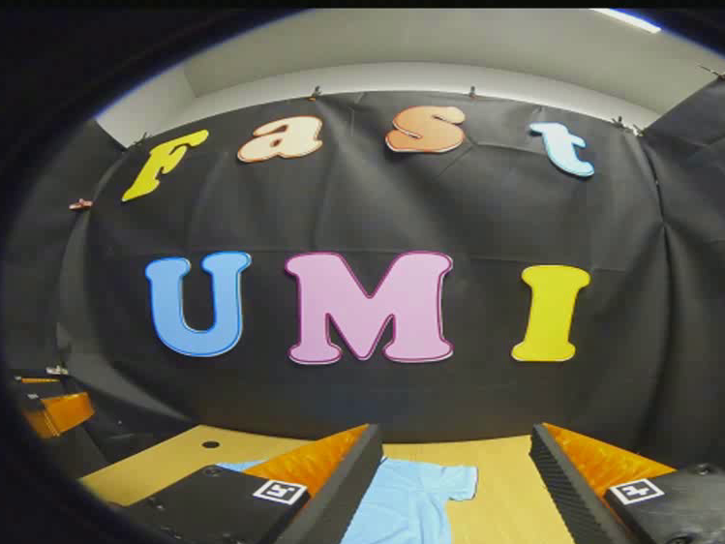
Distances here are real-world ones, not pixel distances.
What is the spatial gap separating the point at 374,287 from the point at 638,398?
806 millimetres

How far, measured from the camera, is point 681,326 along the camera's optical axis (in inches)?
17.96

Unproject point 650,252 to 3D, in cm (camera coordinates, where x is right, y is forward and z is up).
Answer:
(75.1, 55.6, 9.2)

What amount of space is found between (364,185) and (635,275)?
0.74 meters

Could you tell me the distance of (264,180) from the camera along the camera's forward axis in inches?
29.50

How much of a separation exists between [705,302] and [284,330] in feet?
3.46

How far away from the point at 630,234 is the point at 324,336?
84.2 cm

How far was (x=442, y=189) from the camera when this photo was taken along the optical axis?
0.68 m

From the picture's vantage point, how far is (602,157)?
2.067 feet

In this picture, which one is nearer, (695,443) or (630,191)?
(695,443)

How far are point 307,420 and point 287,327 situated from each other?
0.27m

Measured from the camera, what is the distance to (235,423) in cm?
70.3

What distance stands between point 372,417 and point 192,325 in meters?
0.54

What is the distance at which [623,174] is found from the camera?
2.025 feet

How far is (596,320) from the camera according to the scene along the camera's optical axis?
0.60m

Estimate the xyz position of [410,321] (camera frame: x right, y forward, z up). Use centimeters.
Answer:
(10.5, 66.3, -12.4)

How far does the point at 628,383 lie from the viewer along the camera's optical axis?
539 mm

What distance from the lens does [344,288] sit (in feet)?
2.25

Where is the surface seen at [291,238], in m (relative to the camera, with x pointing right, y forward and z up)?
(-0.171, 0.722, 0.091)
